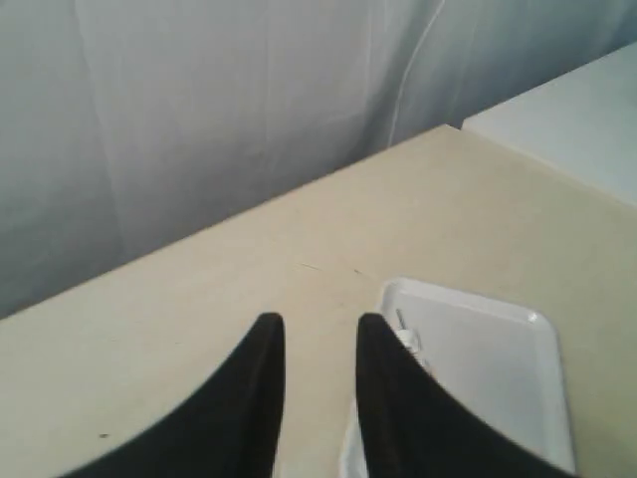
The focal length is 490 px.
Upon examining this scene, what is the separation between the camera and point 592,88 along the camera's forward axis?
1.188 meters

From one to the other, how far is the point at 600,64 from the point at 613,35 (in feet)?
0.827

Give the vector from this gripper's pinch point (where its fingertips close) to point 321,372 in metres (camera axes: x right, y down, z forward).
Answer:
(0.003, 0.120, 0.357)

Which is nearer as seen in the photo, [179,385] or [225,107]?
[179,385]

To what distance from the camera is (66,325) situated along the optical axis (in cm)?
47.7

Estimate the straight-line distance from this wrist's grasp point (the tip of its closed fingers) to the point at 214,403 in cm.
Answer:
4.6

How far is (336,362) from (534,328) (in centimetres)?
23.5

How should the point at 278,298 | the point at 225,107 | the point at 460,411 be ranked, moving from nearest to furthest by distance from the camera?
the point at 460,411, the point at 278,298, the point at 225,107

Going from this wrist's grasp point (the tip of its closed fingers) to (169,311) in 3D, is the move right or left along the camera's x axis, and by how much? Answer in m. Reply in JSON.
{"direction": "left", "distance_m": 0.154}

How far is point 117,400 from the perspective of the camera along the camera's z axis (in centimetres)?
42.2

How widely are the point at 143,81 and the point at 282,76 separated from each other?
8.34 inches

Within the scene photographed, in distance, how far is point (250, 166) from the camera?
2.600ft

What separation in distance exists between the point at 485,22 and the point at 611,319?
67.9cm

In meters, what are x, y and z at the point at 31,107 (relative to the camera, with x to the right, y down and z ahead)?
(-0.313, -0.120, 0.543)

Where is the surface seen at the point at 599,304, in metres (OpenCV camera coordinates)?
(0.344, 0.107, 0.603)

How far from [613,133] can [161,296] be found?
925 millimetres

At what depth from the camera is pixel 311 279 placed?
0.575m

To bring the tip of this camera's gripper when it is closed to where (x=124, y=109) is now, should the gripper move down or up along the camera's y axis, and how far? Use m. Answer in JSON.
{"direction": "up", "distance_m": 0.166}

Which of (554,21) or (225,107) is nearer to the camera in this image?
(225,107)

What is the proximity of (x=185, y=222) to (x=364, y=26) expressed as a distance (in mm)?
426

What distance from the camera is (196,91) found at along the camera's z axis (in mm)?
667

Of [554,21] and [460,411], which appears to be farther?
[554,21]

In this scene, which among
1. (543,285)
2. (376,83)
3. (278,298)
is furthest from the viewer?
(376,83)

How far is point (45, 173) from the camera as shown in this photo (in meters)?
0.584

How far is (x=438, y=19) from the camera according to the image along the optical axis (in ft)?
2.987

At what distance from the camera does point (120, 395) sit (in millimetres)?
426

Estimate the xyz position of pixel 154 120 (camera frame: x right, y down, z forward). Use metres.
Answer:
(-0.214, -0.126, 0.649)
